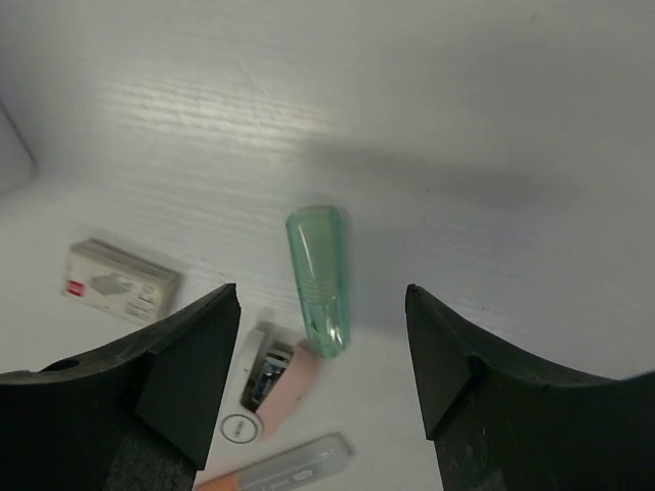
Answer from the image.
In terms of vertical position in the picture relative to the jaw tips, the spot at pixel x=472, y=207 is further up.
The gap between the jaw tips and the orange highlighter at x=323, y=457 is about 15 cm.
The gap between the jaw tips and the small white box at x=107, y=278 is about 13 cm.
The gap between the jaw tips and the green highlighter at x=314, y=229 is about 6 cm.
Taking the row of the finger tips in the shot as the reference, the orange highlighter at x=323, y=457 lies below it.
